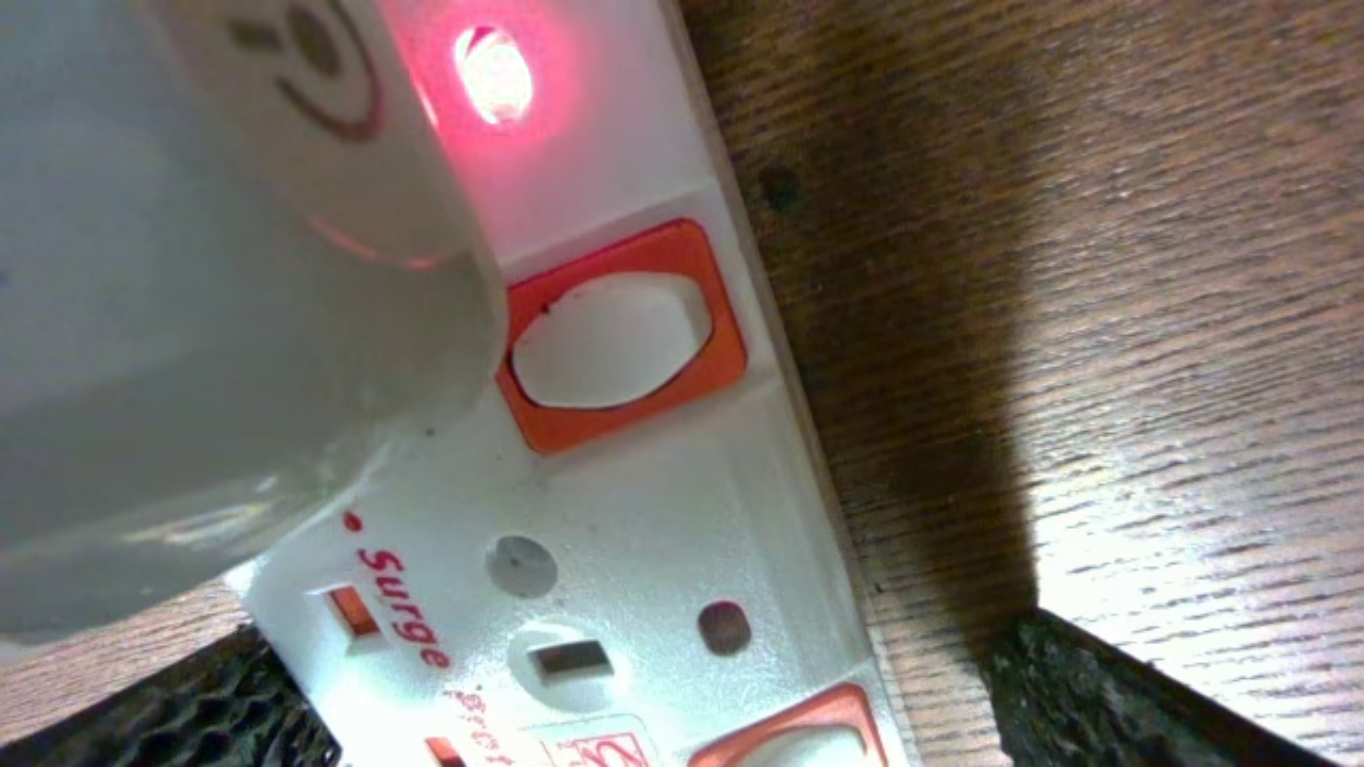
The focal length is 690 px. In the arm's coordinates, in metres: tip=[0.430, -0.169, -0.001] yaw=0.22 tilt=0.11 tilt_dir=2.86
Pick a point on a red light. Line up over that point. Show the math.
Red light: pixel (491, 62)
Where the gripper would land: (674, 634)
Gap right in the picture ≈ -0.013 m
Gap up in the picture ≈ 0.071 m
Picture right, in the arm's axes = (cos(yaw), sin(yaw)) = (cos(0.22), sin(0.22)) = (0.976, 0.218)
Picture up, in the arm's axes = (-sin(yaw), cos(yaw)) = (-0.218, 0.976)
Move = gap right × picture right + gap up × picture up = -0.013 × (0.976, 0.218) + 0.071 × (-0.218, 0.976) = (-0.028, 0.066) m
Goal = tip + move = (0.430, -0.169) + (-0.028, 0.066) = (0.402, -0.103) m
Distance to move = √((-0.028)² + 0.066²) = 0.072 m
Lined up before the move (within 0.02 m)? 0.072 ≥ 0.02, so no
